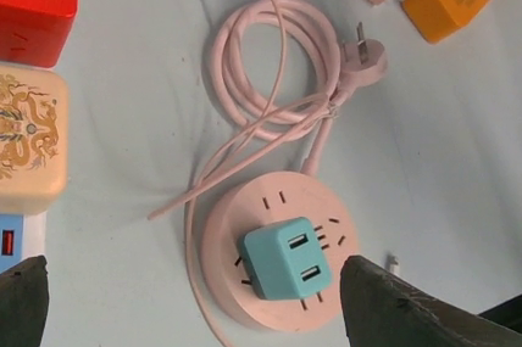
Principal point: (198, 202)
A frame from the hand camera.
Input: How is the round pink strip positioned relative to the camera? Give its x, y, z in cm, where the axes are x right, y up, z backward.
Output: (1.7, -1.5, -31.2)
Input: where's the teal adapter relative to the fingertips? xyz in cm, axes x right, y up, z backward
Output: (4.7, -0.9, -12.0)
